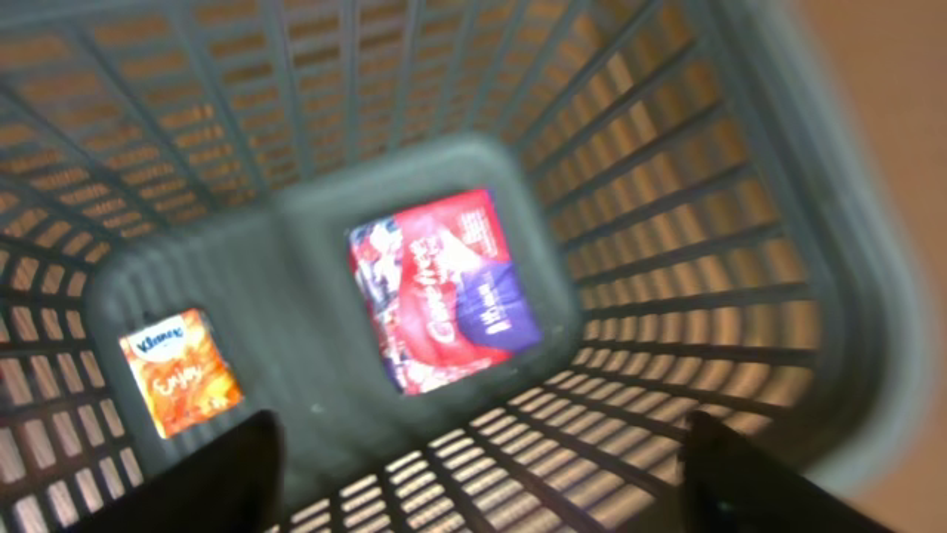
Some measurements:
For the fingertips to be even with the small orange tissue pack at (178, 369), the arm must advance 19.6 centimeters.
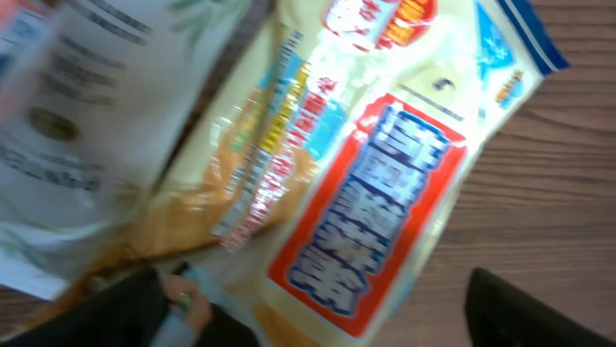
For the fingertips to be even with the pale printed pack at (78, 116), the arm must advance 1.4 centimeters.
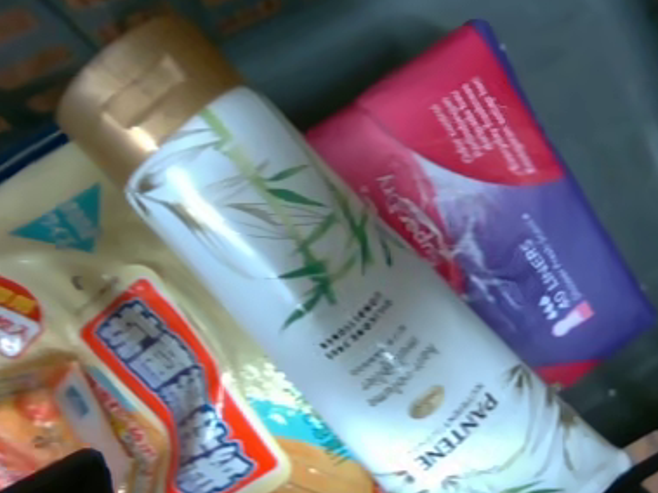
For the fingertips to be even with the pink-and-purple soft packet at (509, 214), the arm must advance 11.7 centimeters.
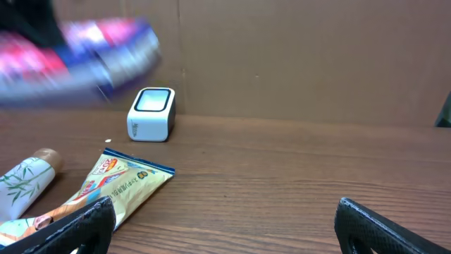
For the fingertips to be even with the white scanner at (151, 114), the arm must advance 38.6 centimeters.
